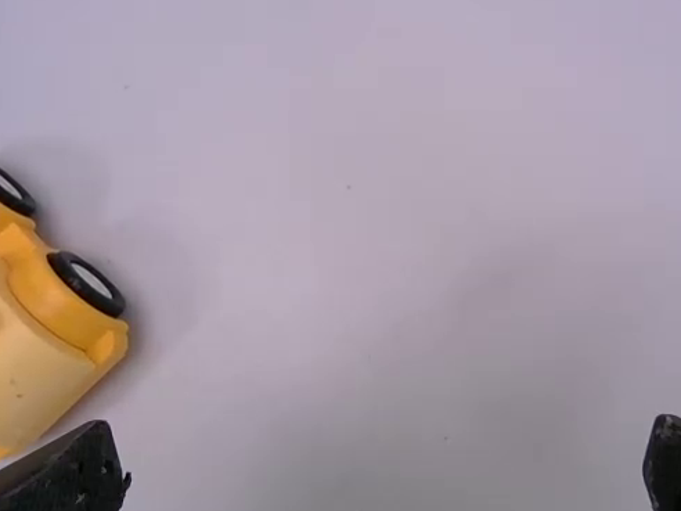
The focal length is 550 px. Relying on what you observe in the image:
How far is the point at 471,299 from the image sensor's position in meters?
0.18

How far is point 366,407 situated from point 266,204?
7.7 centimetres

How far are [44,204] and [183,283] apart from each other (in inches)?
2.31

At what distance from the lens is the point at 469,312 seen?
179mm

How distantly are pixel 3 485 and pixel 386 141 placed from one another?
15.1 cm

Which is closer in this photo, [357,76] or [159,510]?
[159,510]

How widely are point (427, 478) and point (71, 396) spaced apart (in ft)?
0.36

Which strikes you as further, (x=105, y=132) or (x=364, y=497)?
(x=105, y=132)

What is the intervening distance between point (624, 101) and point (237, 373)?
0.17 m

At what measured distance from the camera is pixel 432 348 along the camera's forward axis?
0.18 metres

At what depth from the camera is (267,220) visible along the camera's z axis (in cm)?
19.1

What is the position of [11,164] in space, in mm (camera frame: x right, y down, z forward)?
(-118, -33, 202)

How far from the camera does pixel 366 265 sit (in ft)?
0.61

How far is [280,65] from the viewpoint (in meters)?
0.20

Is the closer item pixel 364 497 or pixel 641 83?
pixel 364 497

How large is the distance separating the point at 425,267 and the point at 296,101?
7.7 cm

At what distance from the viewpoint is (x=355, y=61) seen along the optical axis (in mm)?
200

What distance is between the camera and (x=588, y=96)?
0.19 metres

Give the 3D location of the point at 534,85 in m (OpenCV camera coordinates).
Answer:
(0.071, -0.063, 0.194)

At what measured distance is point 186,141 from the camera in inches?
7.83

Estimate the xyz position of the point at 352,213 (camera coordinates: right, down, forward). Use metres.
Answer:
(0.004, -0.014, 0.189)
